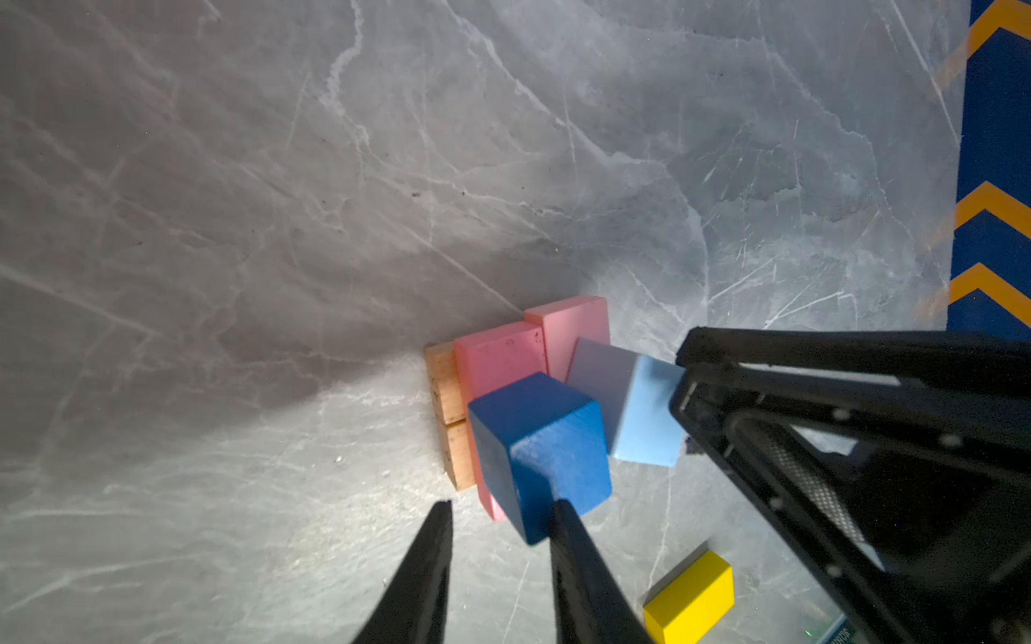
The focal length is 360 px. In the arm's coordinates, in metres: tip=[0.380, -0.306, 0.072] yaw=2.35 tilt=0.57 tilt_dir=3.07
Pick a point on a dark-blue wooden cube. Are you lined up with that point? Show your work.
Dark-blue wooden cube: pixel (536, 424)
Going straight down, the gripper lands at: (448, 454)
Offset right in the picture ~ 0.010 m
Offset up in the picture ~ 0.024 m
Picture right, in the arm's axes = (cos(yaw), sin(yaw)) = (cos(2.35), sin(2.35)) = (-0.703, 0.711)
Picture up, in the arm's axes = (-sin(yaw), cos(yaw)) = (-0.711, -0.703)
Move = offset right * picture right + offset up * picture up = 0.010 * (-0.703, 0.711) + 0.024 * (-0.711, -0.703) = (-0.024, -0.010) m
New position = tip + move = (0.380, -0.306) + (-0.024, -0.010) = (0.356, -0.316) m
Distance to move = sqrt((-0.024)**2 + (-0.010)**2) = 0.026 m
Lined up (within 0.02 m)? 0.026 >= 0.02, so no
